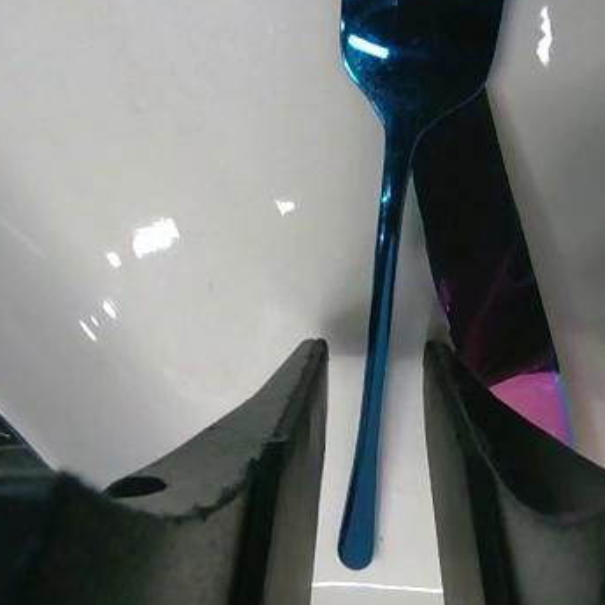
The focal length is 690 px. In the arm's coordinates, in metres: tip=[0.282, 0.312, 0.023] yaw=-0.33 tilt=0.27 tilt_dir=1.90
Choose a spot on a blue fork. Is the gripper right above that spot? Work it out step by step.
Blue fork: at (415, 34)
Going straight down, the gripper lands at: (373, 355)
Gap right in the picture ≈ 0.008 m
Gap up in the picture ≈ 0.070 m
Picture right, in the arm's axes = (cos(yaw), sin(yaw)) = (cos(-0.33), sin(-0.33)) = (0.946, -0.324)
Picture up, in the arm's axes = (-sin(yaw), cos(yaw)) = (0.324, 0.946)
Move = gap right * picture right + gap up * picture up = 0.008 * (0.946, -0.324) + 0.070 * (0.324, 0.946) = (0.030, 0.064) m
Goal = tip + move = (0.282, 0.312) + (0.030, 0.064) = (0.312, 0.376) m
Length of the move = sqrt(0.030^2 + 0.064^2) = 0.071 m
Lined up (within 0.02 m)? 0.071 >= 0.02, so no
